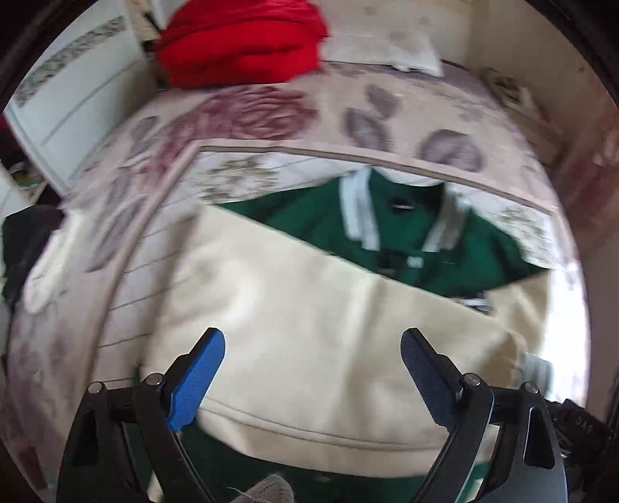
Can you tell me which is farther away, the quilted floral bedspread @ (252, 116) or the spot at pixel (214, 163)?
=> The quilted floral bedspread @ (252, 116) is further.
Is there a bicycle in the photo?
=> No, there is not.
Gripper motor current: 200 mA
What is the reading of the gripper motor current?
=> 200 mA
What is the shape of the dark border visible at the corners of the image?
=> Curved
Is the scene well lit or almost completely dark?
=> Well lit
